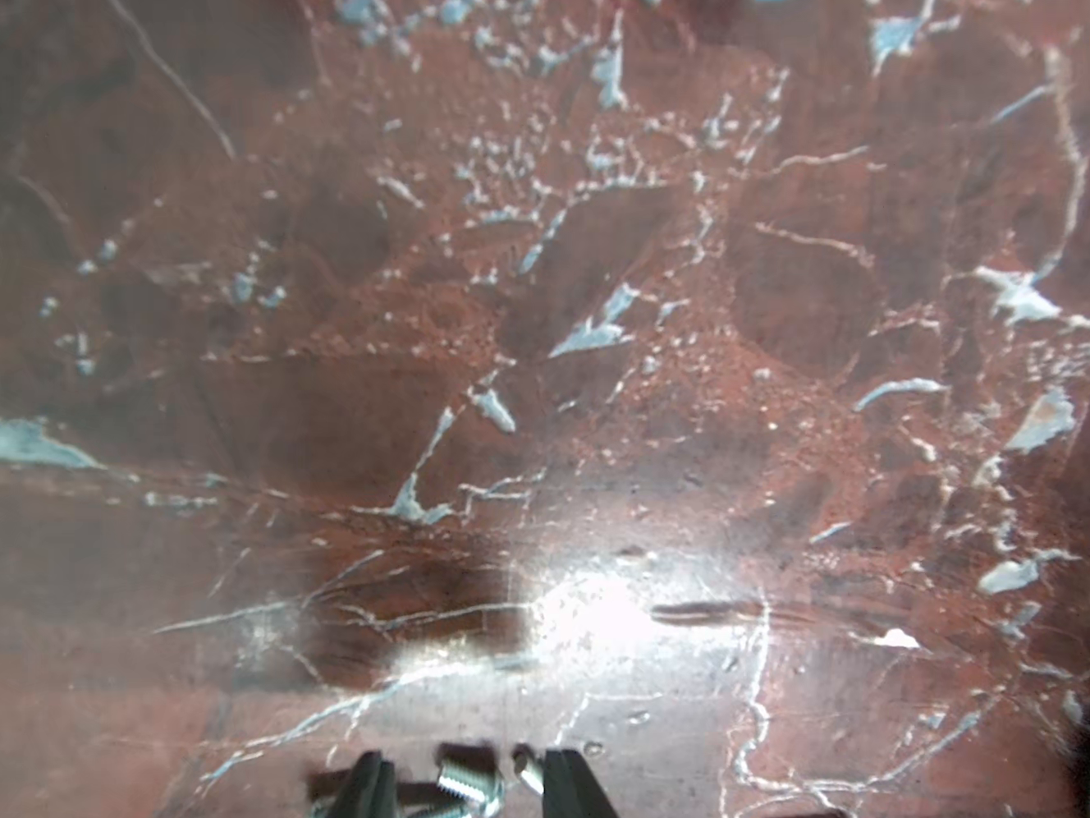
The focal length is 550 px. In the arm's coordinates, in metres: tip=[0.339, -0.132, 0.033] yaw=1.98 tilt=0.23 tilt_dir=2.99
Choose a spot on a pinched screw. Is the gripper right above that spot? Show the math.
Pinched screw: pixel (465, 782)
Going straight down, the gripper lands at: (457, 701)
Gap right in the picture ≈ 0.001 m
Gap up in the picture ≈ -0.019 m
Picture right, in the arm's axes = (cos(yaw), sin(yaw)) = (cos(1.98), sin(1.98)) = (-0.398, 0.917)
Picture up, in the arm's axes = (-sin(yaw), cos(yaw)) = (-0.917, -0.398)
Move = gap right × picture right + gap up × picture up = 0.001 × (-0.398, 0.917) + (-0.019) × (-0.917, -0.398) = (0.017, 0.008) m
Goal = tip + move = (0.339, -0.132) + (0.017, 0.008) = (0.356, -0.124) m
Distance to move = √(0.017² + 0.008²) = 0.019 m
Lined up (within 0.02 m)? 0.019 < 0.02, so yes
